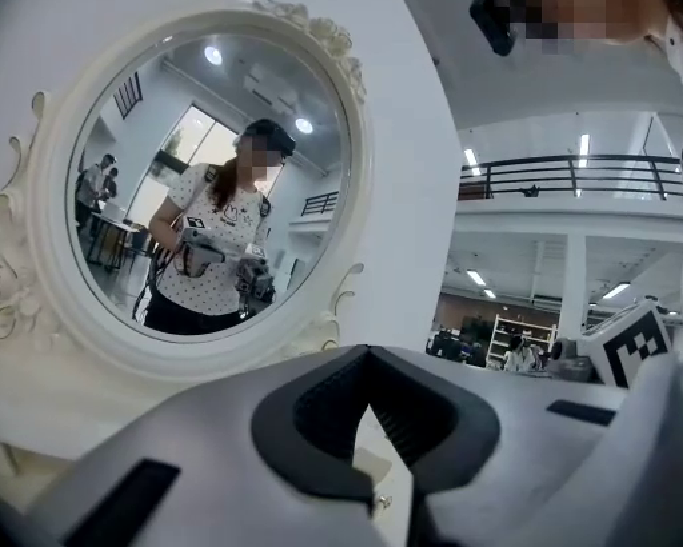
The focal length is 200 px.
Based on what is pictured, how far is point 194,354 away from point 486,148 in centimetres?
514.6

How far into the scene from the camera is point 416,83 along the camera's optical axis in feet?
1.613

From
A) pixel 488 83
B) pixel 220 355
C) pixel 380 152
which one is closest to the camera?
pixel 220 355

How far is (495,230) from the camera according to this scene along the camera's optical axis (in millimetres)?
2151

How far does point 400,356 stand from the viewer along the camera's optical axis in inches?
3.73

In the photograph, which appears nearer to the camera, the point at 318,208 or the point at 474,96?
the point at 318,208

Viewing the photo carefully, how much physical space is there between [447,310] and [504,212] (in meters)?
3.771

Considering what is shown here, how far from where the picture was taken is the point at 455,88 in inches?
98.34

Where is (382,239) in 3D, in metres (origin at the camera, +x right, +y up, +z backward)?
(0.098, 0.082, -0.476)

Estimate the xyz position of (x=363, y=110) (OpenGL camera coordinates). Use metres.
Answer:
(0.038, 0.346, -0.345)

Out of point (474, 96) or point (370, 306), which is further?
point (474, 96)

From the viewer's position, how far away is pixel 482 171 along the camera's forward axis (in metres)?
2.658

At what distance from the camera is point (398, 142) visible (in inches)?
18.20

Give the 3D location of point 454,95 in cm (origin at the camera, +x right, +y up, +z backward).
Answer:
(209.2, 342.1, -261.3)

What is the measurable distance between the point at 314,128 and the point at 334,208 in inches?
6.72

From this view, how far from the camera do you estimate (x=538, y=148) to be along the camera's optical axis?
2383mm

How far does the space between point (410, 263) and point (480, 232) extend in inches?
97.67

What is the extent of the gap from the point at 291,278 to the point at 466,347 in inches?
221.82

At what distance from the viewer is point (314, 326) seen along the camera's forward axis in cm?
37.3

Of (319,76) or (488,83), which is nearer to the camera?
(319,76)

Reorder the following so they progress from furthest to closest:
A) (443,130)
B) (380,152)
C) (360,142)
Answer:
(443,130), (380,152), (360,142)

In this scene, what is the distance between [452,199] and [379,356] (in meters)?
0.988

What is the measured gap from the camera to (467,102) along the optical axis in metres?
2.572
